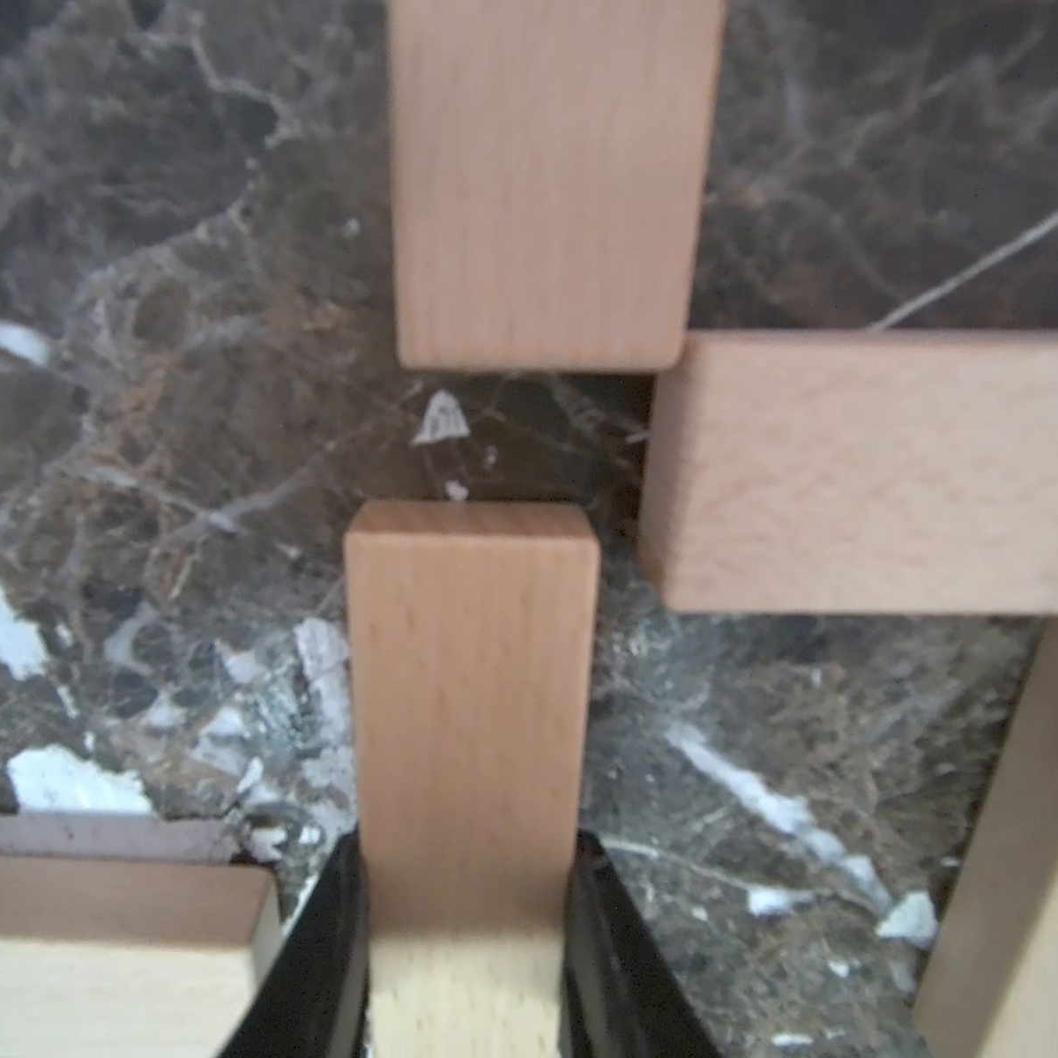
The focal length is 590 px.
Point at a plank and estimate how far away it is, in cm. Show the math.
Position in the image: (1008, 472)
Edges: (977, 612), (980, 333)
Size in the image = √((980 - 977)² + (612 - 333)²) = 279 px
Real size ≈ 3.1 cm
Distance = focal length × real size / size in the image = 590 × 3.1 / 279 = 6.6 cm
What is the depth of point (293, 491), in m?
0.080
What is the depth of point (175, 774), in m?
0.097
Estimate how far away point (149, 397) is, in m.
0.076
